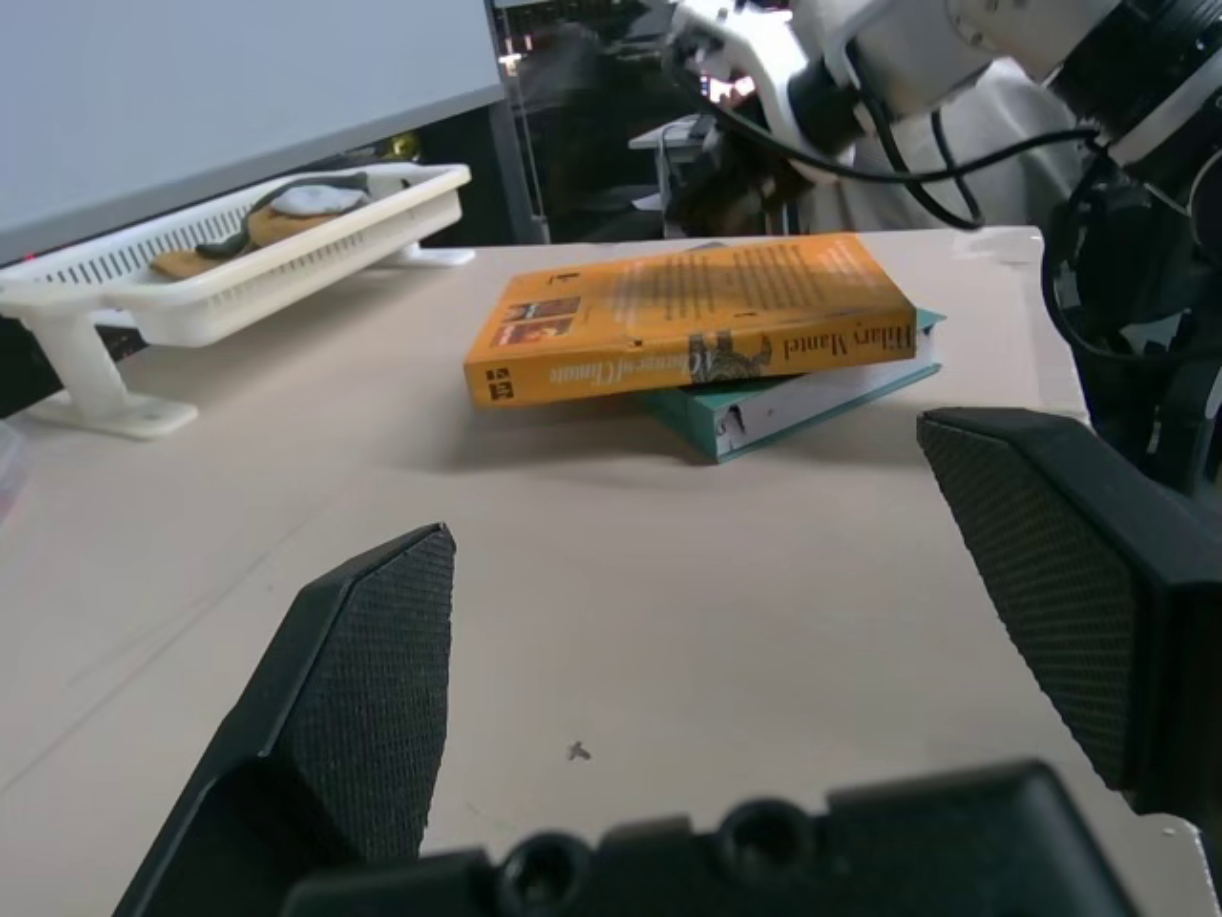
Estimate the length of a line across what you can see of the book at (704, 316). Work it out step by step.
True size ~ 22.2 cm
Edge pixels: (473, 343), (902, 294)
Size in pixels = sqrt((902 - 473)**2 + (343 - 294)**2) = 432 px
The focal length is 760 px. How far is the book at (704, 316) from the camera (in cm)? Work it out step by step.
Depth = focal length * true size / size in pixels = 760 * 22.2 / 432 = 39.1 cm
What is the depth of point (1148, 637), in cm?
6.2
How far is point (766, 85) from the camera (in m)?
0.356
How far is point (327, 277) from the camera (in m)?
0.564
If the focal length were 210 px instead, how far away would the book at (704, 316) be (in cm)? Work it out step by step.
Depth = focal length * true size / size in pixels = 210 * 22.2 / 432 = 10.8 cm
